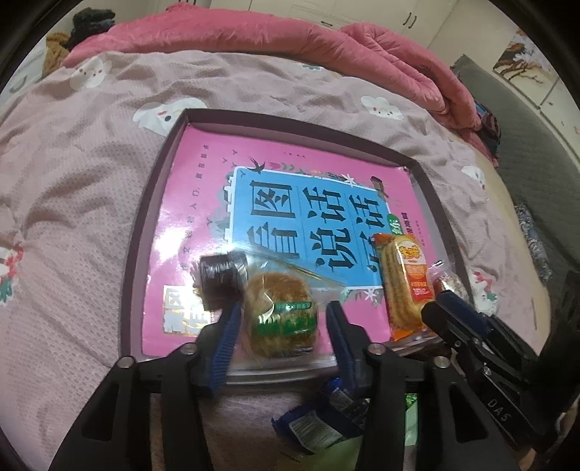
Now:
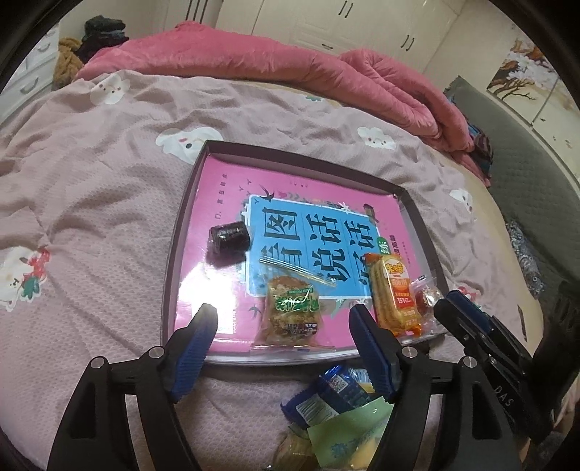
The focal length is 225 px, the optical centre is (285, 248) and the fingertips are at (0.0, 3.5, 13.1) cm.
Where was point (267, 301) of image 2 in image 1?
[251, 296]
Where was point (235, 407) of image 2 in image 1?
[216, 425]
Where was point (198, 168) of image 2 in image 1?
[174, 139]
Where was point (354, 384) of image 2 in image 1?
[360, 401]
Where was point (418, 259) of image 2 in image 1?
[433, 241]
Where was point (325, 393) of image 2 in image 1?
[325, 411]
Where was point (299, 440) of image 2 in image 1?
[291, 464]
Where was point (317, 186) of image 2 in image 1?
[316, 156]
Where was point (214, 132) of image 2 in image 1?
[197, 103]
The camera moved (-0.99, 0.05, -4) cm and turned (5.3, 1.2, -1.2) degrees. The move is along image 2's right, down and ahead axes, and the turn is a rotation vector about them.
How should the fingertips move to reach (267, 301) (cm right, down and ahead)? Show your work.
Same point in image 1: (251, 296)
Lens distortion: small
With the camera's turn undone = (251, 296) rotated by (-5.3, -1.2, 1.2) degrees = (244, 318)
Shift in x = 244 - 267 = -23 px
Pixels from centre = 244 - 285 = -41 px
Depth = (focal length * move right - pixels from centre * move ahead) / shift = (225 * (-0.99) - (-41) * (-4)) / (-23) = (-222.75 - 164) / (-23) = -386.75 / (-23) = 16.8 cm
Right of the camera = (x - centre x) * depth / focal length = (267 - 285) * 16.8 / 225 = -1.3 cm
Down from the camera = (y - centre y) * depth / focal length = (301 - 248) * 16.8 / 225 = 4.0 cm
From the fingertips = (right, down, depth) - fingertips = (-1.3, 4.0, 16.8) - (0.0, 3.5, 13.1) = (-1.3, 0.5, 3.7) cm
Would closing now pinch that exact spot? no
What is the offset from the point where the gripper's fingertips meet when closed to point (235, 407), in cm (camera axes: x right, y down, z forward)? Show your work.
Same point in image 1: (216, 425)
Lens distortion: too large to triangulate
Depth by eye ~ 13.0 cm
Right of the camera ~ -3.6 cm
Down from the camera ~ 11.6 cm
From the fingertips = (right, down, depth) - fingertips = (-3.6, 11.6, 13.0) - (0.0, 3.5, 13.1) = (-3.6, 8.1, -0.1) cm
Would closing now pinch that exact spot? no
